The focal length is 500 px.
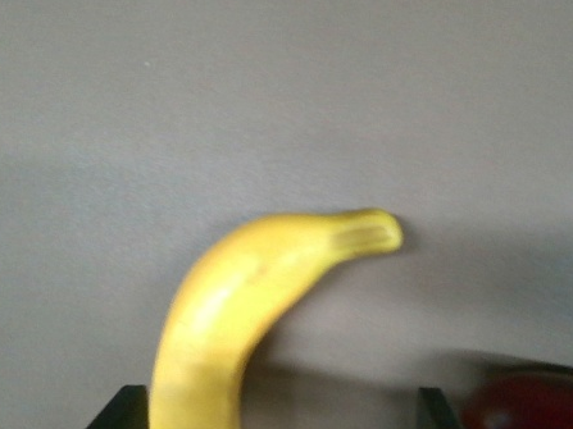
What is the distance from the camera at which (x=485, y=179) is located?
0.20 meters

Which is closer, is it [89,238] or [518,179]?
[518,179]

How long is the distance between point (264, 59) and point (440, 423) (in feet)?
0.53

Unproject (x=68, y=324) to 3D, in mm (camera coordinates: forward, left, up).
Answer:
(232, 100, -51)

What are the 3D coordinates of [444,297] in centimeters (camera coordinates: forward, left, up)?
(19.8, -6.4, -3.4)

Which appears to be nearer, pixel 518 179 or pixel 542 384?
pixel 542 384

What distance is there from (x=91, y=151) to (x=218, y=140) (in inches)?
2.41

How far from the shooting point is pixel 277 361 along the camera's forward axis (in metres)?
0.21

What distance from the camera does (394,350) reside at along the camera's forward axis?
0.20 metres

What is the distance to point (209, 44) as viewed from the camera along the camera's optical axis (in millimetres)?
226

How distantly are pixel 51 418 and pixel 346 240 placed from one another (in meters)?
0.16

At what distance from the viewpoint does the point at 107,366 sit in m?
0.23

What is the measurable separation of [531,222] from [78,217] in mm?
198

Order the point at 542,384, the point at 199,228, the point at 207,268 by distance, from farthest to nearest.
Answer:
the point at 199,228, the point at 207,268, the point at 542,384

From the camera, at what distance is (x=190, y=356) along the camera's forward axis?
0.18 m

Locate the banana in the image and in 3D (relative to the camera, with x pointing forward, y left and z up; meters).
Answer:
[219,328], at (0.180, 0.024, -0.041)

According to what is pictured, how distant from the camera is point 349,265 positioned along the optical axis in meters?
0.21

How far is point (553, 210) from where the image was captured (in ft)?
0.63
